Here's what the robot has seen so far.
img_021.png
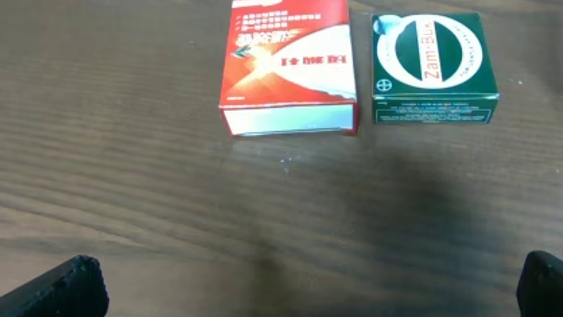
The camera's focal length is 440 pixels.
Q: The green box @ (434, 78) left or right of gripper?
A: right
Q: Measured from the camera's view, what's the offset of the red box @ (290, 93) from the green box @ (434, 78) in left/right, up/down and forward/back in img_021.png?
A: left by 7.5 cm; down by 0.8 cm; back by 0.0 cm
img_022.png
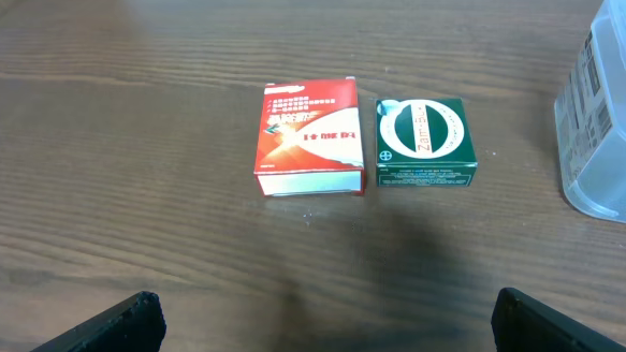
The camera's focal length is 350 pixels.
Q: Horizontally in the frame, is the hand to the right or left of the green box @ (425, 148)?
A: left
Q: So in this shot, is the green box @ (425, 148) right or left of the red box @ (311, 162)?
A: right
